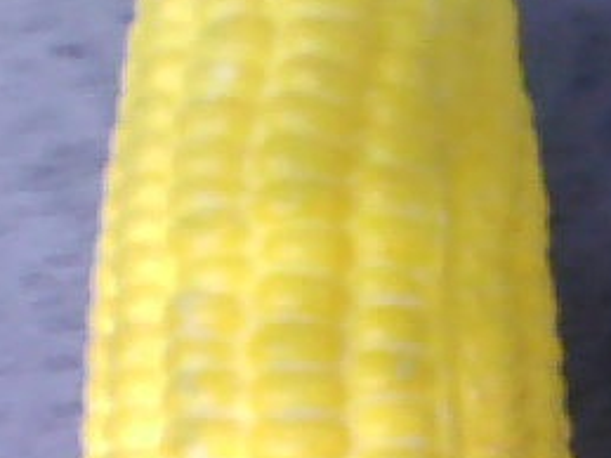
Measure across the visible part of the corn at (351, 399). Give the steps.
True span ~ 4.3 cm
Endpoints: (86, 404), (565, 395)
Span in pixels = sqrt((565 - 86)**2 + (404 - 395)**2) = 479 px
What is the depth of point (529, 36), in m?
0.16
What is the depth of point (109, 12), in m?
0.17
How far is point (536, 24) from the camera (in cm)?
16.1
